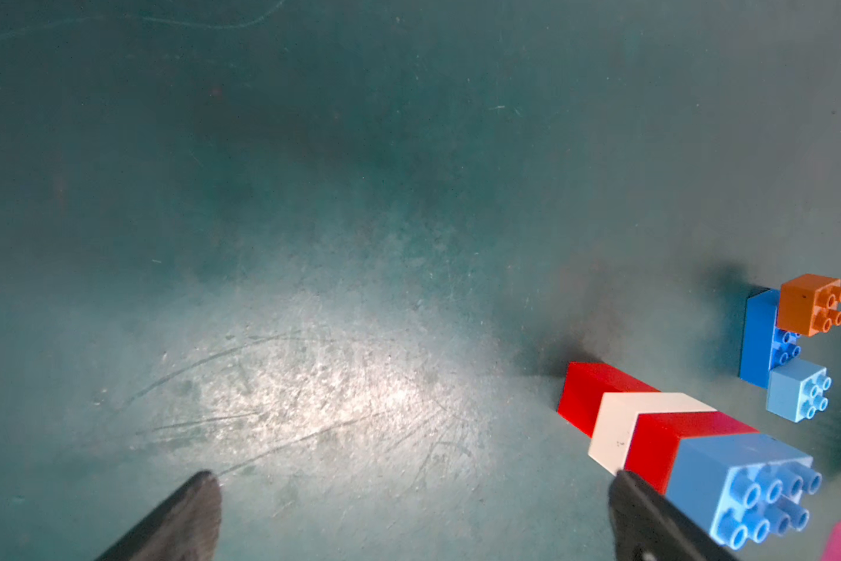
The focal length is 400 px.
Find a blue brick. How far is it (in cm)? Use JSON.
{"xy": [742, 477], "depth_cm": 14.6}
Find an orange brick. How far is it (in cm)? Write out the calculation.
Pixel: (813, 294)
Edges: (808, 335), (816, 275)
Size in the image = sqrt((816 - 808)**2 + (335 - 275)**2) = 61 px
Actual size ~ 3.9 cm
Distance from the camera = focal length * actual size / size in the image = 400 * 3.9 / 61 = 25.6 cm
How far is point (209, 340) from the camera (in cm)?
15.2
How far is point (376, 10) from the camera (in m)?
0.152
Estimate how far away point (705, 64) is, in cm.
22.6
